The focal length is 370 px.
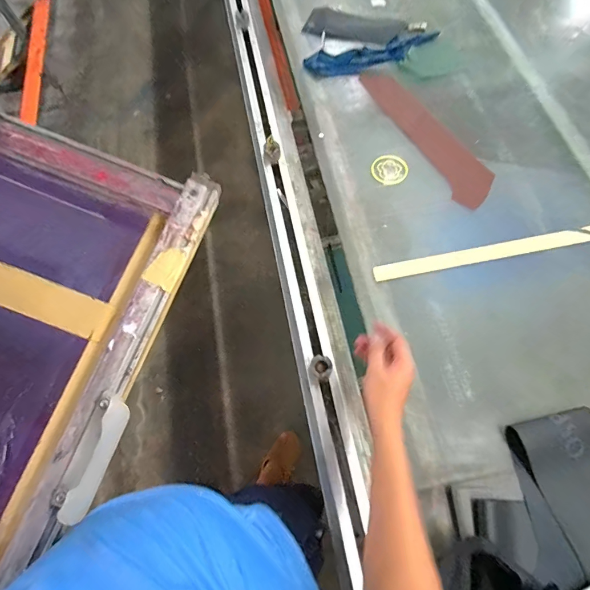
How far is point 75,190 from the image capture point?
0.462 m

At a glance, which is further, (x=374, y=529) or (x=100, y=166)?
(x=100, y=166)

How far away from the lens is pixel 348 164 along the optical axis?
851mm

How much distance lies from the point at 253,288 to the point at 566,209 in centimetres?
109.5

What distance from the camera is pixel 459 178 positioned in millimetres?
822

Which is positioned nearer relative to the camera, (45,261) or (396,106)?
(45,261)

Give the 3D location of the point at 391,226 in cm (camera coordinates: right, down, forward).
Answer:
(20.4, -14.5, 78.8)

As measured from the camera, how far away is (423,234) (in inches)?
30.35

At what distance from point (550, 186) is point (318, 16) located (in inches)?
30.05

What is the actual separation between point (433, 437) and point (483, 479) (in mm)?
89

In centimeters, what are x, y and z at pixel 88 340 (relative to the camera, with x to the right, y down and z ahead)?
(-24.2, 5.3, 43.9)

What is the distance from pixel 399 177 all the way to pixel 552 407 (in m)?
0.531

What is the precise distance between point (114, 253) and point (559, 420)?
0.700 metres

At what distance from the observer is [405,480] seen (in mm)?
434

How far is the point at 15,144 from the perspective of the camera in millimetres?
453

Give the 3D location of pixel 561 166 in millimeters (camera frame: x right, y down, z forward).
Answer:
(572, -275, 805)

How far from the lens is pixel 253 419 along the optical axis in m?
1.342

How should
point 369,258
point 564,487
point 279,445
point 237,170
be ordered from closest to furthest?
point 564,487 → point 369,258 → point 279,445 → point 237,170

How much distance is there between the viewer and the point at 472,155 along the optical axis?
0.845 metres

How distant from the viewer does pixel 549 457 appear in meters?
0.572

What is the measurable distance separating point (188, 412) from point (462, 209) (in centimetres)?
116.3

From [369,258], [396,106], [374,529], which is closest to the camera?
[374,529]

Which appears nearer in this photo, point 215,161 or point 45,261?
point 45,261
